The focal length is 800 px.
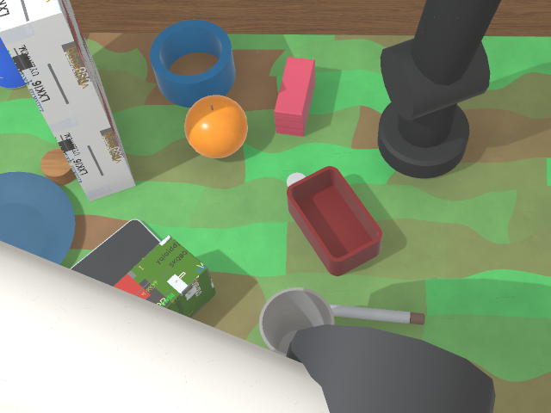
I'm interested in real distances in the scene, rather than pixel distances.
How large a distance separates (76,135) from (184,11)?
52.95 inches

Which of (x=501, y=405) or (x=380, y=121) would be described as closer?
(x=501, y=405)

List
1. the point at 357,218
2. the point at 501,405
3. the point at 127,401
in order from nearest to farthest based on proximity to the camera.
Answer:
the point at 127,401, the point at 501,405, the point at 357,218

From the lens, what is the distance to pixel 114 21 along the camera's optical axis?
2.09m

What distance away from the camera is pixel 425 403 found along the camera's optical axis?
33.6 cm

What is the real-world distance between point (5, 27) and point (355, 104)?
1.454ft

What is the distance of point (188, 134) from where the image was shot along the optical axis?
0.91 metres

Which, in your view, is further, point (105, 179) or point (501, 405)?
point (105, 179)

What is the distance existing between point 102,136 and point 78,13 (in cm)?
139.0

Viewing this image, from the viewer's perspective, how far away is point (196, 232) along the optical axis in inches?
35.59

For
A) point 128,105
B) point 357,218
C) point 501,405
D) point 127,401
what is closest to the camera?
point 127,401

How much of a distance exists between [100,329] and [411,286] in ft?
1.90

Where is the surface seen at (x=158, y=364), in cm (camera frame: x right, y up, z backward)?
(-4.7, -6.4, -32.3)

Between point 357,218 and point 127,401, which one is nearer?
point 127,401

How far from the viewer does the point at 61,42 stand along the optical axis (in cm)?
71.1

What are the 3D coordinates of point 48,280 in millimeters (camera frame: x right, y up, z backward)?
(-94, -31, -330)

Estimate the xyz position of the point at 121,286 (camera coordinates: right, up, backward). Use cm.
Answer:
(-15.4, -8.1, -80.1)

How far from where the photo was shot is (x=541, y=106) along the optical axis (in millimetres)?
958

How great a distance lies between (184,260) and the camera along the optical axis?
0.81m

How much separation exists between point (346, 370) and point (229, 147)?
0.59 metres

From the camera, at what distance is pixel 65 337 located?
317mm

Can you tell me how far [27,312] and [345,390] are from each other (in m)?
0.14

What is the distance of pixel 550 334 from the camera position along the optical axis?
82.1 centimetres
